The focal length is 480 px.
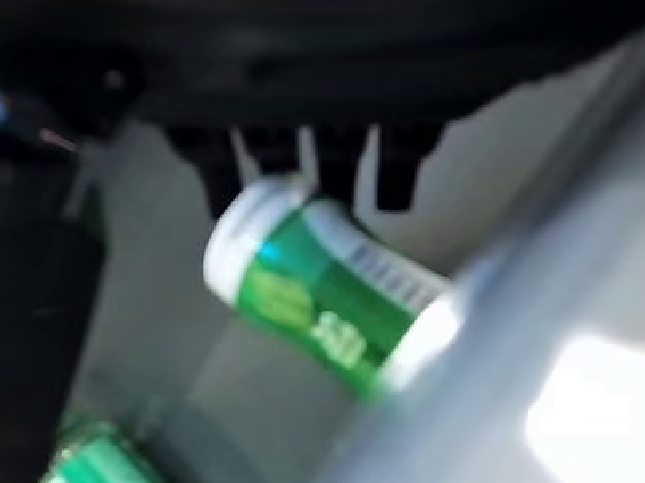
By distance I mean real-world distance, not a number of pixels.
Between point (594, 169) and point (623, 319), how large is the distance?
0.02 metres

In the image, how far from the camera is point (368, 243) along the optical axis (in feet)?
0.49

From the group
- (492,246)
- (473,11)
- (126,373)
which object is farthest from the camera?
(126,373)

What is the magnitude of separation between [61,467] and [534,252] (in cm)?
35.0

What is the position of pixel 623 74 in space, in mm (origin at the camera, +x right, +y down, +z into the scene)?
(44, -24, 70)

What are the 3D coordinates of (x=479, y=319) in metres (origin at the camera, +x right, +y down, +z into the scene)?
(0.022, 0.011, 0.068)

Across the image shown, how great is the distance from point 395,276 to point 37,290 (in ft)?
0.33

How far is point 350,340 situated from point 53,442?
81 mm

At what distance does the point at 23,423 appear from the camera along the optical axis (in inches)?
2.60

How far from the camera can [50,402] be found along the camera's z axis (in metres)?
0.07

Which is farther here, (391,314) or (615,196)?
(391,314)

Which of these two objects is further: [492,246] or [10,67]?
[492,246]

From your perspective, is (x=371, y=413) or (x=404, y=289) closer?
(x=371, y=413)

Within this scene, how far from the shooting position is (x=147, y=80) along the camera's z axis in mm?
61

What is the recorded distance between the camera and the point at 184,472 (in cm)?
32.8

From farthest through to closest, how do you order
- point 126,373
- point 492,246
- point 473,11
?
point 126,373 → point 492,246 → point 473,11

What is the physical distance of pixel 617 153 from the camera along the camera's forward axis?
6.0 cm

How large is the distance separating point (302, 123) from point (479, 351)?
0.04 metres

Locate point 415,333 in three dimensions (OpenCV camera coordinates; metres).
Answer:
(0.026, 0.026, 0.134)

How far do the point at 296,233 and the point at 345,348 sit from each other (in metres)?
0.04

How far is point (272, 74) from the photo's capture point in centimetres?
6.0

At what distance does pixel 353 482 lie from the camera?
0.07 m

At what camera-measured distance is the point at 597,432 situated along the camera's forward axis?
4.8cm
